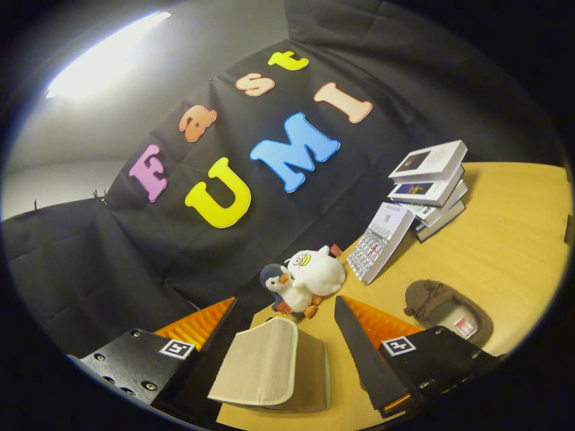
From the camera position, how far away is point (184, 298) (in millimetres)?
940

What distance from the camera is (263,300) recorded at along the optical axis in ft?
3.140

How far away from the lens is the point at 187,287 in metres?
0.959

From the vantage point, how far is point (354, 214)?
885mm

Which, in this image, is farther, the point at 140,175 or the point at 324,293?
the point at 140,175

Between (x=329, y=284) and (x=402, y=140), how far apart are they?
0.846m

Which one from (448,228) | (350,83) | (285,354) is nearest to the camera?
(285,354)

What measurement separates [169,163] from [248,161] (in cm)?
47.9

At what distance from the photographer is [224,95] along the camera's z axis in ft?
2.840

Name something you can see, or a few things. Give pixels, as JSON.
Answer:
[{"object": "desk", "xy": [497, 263]}, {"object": "beige shoe", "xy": [443, 309]}]

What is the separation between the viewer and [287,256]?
92.9 centimetres

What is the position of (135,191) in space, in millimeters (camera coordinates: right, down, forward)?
(-931, -183, 937)

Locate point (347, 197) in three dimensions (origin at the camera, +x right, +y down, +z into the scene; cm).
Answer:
(28.0, -9.9, 88.2)

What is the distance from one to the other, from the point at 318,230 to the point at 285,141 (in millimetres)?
511

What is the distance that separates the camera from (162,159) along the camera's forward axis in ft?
3.051

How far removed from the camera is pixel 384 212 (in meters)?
0.583

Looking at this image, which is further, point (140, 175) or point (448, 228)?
point (140, 175)

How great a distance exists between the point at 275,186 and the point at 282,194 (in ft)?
0.186
